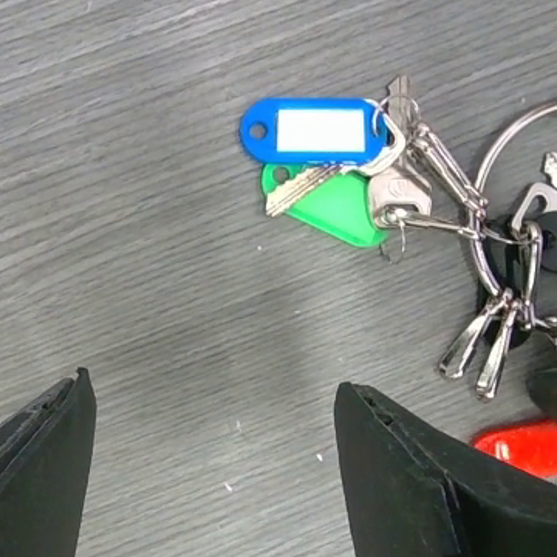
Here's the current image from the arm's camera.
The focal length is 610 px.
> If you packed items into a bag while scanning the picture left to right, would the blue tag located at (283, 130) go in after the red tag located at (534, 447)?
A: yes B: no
B: no
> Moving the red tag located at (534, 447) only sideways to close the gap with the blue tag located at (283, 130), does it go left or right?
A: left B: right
A: left
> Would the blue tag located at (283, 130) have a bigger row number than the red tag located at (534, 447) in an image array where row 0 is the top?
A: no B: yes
A: no
